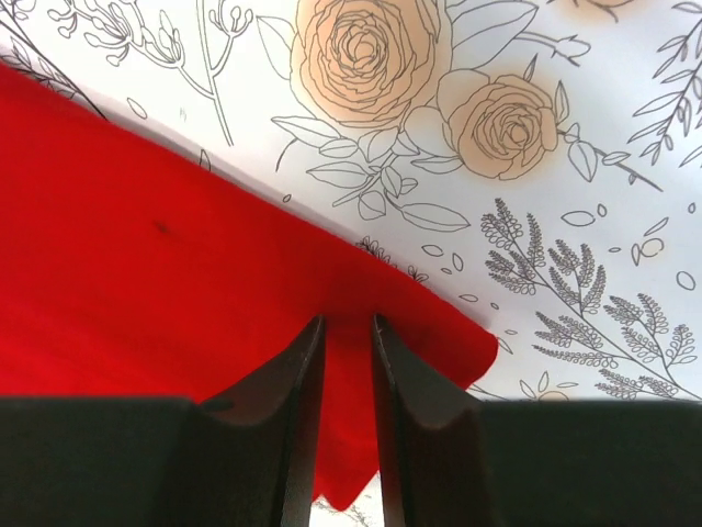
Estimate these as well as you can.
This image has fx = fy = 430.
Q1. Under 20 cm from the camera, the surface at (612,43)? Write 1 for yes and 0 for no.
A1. 1

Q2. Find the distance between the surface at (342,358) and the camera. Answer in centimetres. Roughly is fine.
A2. 16

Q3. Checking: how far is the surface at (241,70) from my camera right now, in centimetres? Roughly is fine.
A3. 11

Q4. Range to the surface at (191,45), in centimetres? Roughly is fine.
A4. 11

